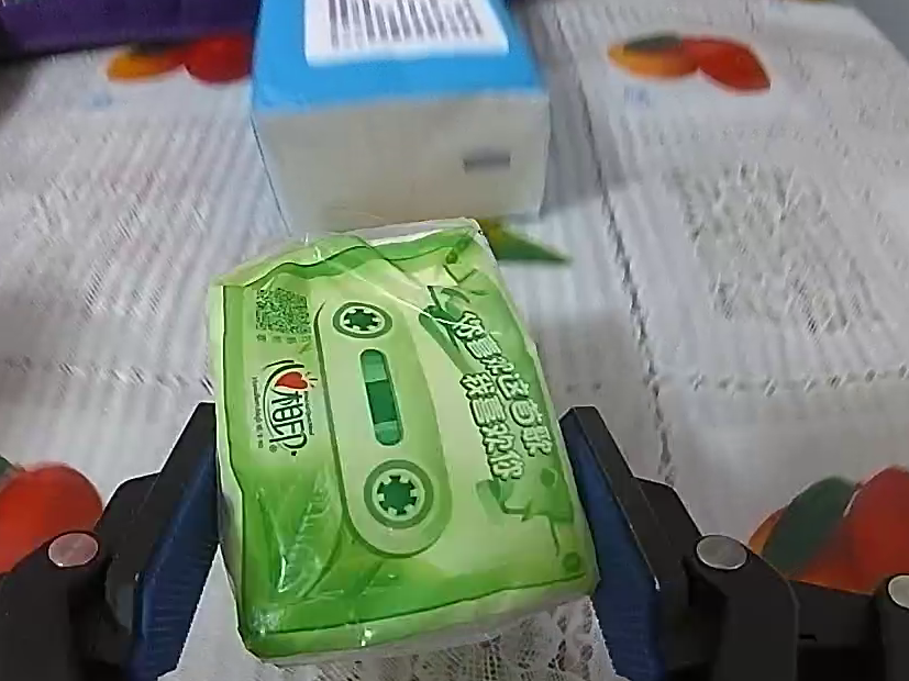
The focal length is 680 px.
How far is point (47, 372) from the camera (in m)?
0.191
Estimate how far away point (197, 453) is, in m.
0.097
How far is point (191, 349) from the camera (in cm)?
19.6
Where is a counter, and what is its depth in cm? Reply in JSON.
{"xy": [769, 269], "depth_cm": 20.9}
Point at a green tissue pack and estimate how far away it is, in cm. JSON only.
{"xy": [396, 445], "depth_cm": 9.9}
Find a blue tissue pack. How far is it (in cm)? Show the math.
Location: (396, 71)
Edge pixels: (252, 79), (533, 53)
Size in pixels = sqrt((533 - 252)**2 + (79 - 53)**2) = 282 px
True size ~ 8.7 cm
Distance = focal length * true size / size in pixels = 680 * 8.7 / 282 = 21.0 cm
